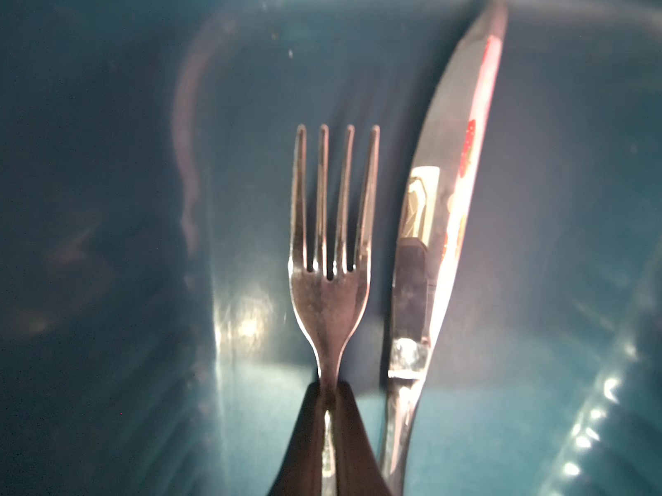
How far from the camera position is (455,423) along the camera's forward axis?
104 millimetres

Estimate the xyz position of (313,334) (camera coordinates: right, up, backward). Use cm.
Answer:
(-0.5, -2.4, -8.3)

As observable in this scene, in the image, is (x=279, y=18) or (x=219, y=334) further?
(x=219, y=334)

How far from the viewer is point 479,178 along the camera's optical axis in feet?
0.245

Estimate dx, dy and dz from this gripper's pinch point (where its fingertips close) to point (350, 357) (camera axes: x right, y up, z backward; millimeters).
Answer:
(8, 14, 0)

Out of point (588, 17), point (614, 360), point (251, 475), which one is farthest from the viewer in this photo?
point (251, 475)

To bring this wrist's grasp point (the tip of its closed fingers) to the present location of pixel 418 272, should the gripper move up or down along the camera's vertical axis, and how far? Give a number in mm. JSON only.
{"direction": "up", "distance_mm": 42}

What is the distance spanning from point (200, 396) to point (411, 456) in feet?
0.273

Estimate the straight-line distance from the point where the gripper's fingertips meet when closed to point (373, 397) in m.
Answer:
0.018

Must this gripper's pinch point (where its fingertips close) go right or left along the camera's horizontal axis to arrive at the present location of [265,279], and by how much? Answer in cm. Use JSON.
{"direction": "left", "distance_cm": 1.9}

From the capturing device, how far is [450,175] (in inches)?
2.78

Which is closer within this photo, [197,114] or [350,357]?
[197,114]

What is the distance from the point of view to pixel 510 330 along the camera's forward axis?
0.090 meters

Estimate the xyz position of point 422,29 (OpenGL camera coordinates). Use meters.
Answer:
(0.021, 0.047, -0.063)

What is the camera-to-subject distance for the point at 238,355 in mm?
97

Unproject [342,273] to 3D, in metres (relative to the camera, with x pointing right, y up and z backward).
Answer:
(0.003, -0.007, -0.082)

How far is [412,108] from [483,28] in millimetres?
21

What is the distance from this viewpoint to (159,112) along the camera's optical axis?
0.225ft

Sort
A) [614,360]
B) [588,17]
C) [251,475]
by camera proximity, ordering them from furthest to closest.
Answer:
[251,475] > [614,360] > [588,17]

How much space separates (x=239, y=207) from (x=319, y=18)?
4.8 centimetres

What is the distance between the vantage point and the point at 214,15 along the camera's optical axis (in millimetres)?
62

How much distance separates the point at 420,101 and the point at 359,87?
0.016m

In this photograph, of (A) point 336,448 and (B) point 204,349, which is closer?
(A) point 336,448

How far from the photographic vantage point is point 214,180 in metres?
0.076

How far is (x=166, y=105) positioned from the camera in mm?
69

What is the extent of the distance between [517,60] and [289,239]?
70 mm

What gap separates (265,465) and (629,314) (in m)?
0.139
